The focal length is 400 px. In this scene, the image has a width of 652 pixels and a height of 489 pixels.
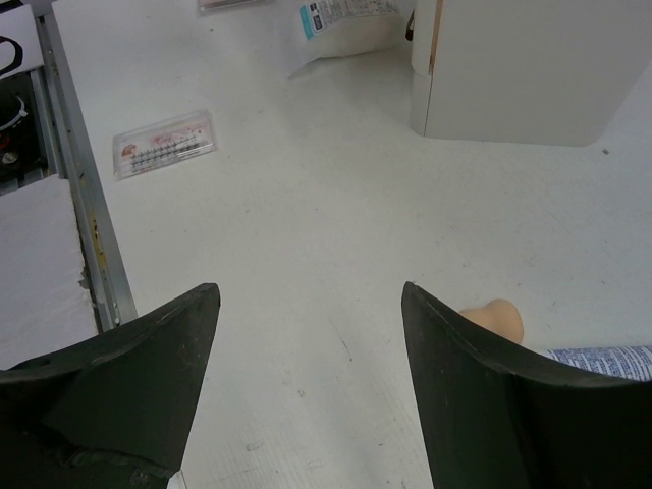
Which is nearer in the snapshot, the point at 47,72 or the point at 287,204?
the point at 287,204

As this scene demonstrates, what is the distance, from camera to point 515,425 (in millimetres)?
62

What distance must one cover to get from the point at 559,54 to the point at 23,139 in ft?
1.970

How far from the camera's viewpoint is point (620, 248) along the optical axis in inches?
13.67

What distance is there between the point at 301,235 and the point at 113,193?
227 mm

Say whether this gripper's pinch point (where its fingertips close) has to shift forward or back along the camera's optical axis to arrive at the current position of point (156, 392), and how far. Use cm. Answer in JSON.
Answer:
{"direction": "back", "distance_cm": 5.3}

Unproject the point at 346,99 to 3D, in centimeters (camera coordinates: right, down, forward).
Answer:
(2.4, -18.0, 47.3)

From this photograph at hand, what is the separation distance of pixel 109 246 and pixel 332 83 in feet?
1.045

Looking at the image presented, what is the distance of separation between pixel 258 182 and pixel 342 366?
0.214 metres

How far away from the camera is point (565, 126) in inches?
15.16

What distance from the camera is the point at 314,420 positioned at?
1.010 feet

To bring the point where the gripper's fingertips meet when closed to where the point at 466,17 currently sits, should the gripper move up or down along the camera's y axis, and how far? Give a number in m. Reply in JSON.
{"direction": "up", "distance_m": 0.200}

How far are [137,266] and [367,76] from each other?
34.4 centimetres

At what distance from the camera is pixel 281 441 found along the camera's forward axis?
30.3 cm

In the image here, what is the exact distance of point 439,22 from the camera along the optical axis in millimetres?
319

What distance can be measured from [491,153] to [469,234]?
0.340 ft

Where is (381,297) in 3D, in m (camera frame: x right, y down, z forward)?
(0.048, 0.041, 0.350)

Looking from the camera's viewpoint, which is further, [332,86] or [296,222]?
[332,86]

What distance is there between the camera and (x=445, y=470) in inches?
3.83

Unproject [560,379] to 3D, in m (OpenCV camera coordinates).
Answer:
(0.039, 0.021, 0.065)

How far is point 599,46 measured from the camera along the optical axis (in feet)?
1.028

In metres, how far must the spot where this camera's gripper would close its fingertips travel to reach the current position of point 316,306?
0.206

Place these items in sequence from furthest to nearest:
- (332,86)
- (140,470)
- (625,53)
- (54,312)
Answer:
(332,86)
(54,312)
(625,53)
(140,470)

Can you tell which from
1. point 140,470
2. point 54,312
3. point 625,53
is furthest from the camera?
point 54,312

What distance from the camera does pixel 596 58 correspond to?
0.323m

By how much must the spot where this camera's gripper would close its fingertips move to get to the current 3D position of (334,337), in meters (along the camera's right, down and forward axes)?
(0.013, 0.057, 0.188)
